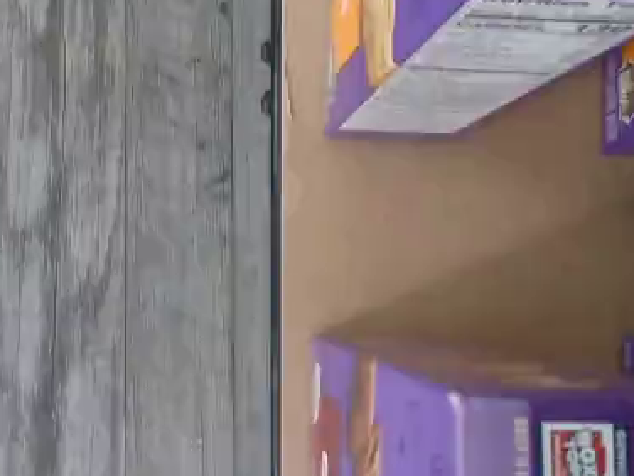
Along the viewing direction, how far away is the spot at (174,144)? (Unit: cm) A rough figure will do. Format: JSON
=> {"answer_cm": 44}
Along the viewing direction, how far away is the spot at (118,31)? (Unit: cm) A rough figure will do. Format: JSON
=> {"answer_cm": 44}
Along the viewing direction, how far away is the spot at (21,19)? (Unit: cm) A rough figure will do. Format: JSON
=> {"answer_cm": 44}
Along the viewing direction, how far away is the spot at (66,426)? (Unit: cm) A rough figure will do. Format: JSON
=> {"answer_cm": 44}
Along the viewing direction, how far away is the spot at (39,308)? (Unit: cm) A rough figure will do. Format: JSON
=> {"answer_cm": 44}
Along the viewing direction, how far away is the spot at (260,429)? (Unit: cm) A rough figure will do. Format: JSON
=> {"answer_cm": 44}
